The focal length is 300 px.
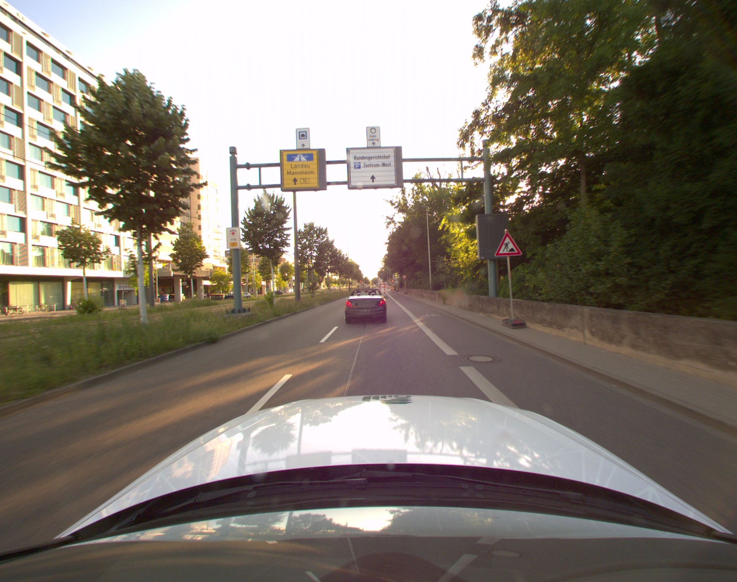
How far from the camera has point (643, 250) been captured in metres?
6.59

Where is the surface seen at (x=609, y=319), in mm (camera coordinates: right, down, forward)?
(4593, 539, 5510)

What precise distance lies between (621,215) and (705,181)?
2.73 metres

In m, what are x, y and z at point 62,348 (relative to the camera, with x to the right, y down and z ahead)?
(-6.26, 1.15, 6.52)

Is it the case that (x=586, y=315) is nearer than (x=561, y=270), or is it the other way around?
(x=586, y=315)

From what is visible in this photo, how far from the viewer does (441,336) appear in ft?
27.7

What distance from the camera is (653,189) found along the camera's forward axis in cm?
560

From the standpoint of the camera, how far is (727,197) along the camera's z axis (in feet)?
16.2

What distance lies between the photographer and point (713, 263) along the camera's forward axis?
16.3 feet

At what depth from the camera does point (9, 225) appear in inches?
1286

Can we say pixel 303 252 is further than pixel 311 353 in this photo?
Yes

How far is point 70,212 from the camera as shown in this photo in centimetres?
3919

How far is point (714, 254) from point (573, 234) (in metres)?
2.72

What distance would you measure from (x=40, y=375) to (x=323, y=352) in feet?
14.9

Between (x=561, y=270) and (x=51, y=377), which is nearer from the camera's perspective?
(x=51, y=377)

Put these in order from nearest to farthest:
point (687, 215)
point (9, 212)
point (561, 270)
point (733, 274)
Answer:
point (733, 274) → point (687, 215) → point (561, 270) → point (9, 212)

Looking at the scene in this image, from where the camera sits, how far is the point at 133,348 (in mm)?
6376

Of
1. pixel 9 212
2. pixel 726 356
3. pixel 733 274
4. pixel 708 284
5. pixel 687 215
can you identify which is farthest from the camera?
pixel 9 212

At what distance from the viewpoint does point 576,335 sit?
657cm

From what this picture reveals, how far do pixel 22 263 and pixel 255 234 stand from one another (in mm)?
34857

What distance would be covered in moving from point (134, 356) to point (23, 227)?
43.7 meters

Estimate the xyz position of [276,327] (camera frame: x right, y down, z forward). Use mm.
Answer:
(-3415, 1339, 11478)

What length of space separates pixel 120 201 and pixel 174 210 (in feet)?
3.76
